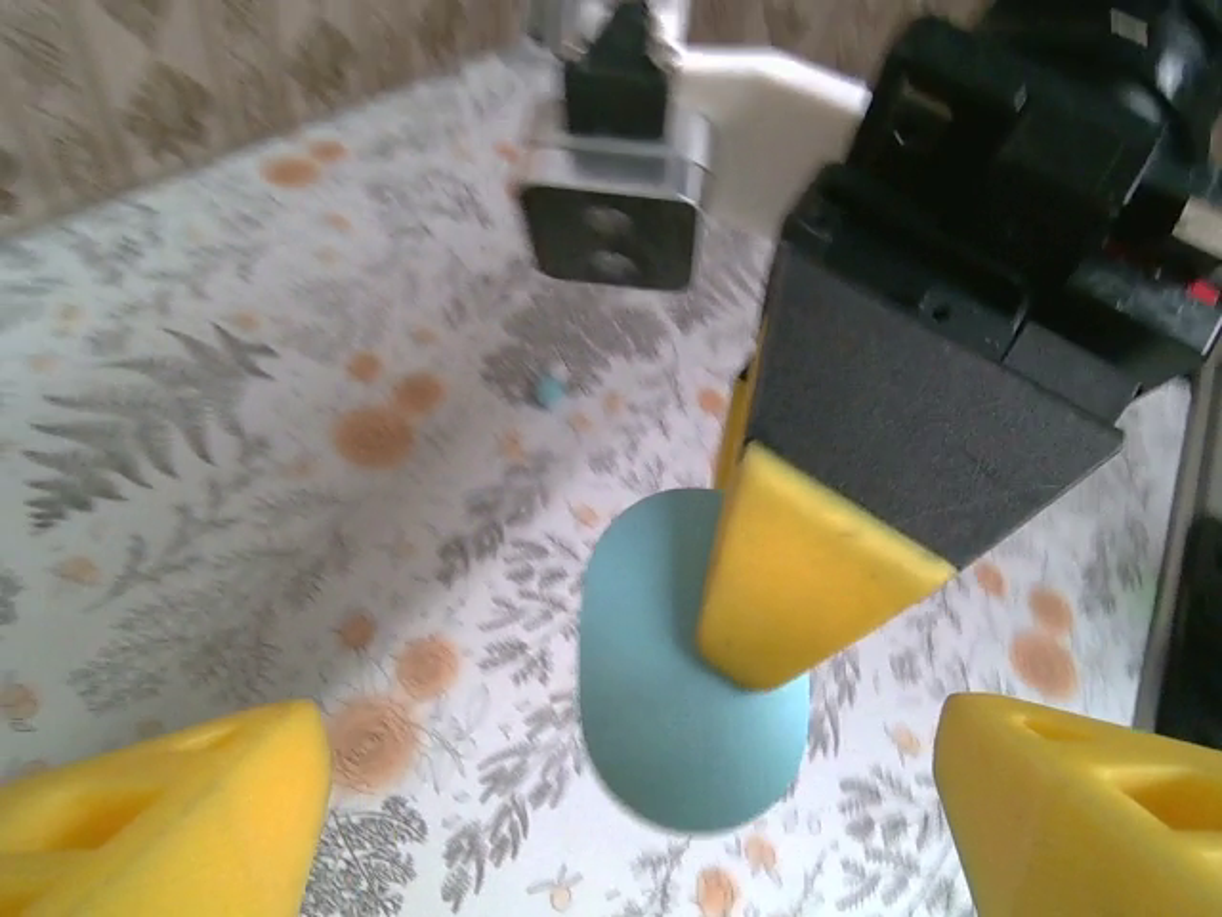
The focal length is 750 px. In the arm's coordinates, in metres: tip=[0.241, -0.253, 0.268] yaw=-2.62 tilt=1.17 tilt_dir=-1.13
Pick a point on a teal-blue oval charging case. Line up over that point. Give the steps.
Teal-blue oval charging case: at (669, 709)
Where the gripper would land: below the picture
Offset right in the picture: about 0.012 m
Offset up in the picture: about 0.014 m
Picture right, in the arm's axes = (cos(yaw), sin(yaw)) = (cos(-2.62), sin(-2.62)) = (-0.867, -0.498)
Picture up, in the arm's axes = (-sin(yaw), cos(yaw)) = (0.498, -0.867)
Move = offset right * picture right + offset up * picture up = 0.012 * (-0.867, -0.498) + 0.014 * (0.498, -0.867) = (-0.003, -0.018) m
Target = tip + move = (0.241, -0.253) + (-0.003, -0.018) = (0.238, -0.271) m
Length of the move = sqrt((-0.003)^2 + (-0.018)^2) = 0.018 m
Already lined up (within 0.02 m)? 0.018 < 0.02, so yes
